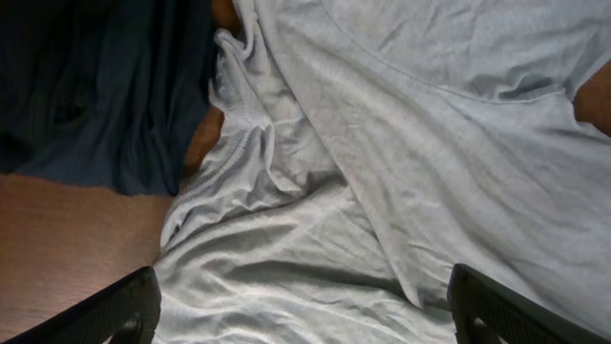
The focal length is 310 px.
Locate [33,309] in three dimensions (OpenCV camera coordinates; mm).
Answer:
(-217, 109, 245)

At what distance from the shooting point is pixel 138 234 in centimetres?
23.7

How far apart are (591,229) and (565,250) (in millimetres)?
27

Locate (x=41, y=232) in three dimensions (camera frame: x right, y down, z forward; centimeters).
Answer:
(-20.1, 4.6, 23.3)

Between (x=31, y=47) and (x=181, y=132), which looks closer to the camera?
(x=31, y=47)

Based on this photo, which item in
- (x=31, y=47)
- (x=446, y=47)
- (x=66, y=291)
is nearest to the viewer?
(x=31, y=47)

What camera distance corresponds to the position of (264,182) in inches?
9.13

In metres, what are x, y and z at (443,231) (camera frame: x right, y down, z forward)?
(0.110, 0.047, 0.248)

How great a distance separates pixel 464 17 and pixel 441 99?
0.192ft

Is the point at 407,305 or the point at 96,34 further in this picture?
the point at 407,305

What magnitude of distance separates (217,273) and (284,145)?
11.1 cm

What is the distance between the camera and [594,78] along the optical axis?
0.764 ft

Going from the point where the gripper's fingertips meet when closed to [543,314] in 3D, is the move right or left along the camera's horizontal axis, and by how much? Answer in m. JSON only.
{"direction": "right", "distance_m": 0.050}

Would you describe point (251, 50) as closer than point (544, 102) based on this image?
Yes

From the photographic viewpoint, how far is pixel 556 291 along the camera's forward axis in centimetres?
26.2

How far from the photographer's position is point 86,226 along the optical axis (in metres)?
0.234

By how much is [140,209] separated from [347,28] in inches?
7.95

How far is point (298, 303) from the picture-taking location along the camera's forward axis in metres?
0.248

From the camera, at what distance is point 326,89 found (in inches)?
8.77

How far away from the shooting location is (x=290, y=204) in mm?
235

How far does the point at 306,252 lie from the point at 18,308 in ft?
0.763

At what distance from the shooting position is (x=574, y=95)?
0.766 feet

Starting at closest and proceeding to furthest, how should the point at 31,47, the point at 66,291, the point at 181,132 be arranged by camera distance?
the point at 31,47
the point at 181,132
the point at 66,291

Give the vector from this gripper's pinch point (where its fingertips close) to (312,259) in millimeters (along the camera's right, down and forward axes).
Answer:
(6, 35, 150)

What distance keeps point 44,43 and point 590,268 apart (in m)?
0.413

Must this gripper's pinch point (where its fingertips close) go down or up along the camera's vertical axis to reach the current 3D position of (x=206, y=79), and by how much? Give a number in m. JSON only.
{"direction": "up", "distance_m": 0.090}

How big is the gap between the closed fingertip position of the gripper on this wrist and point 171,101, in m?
0.146
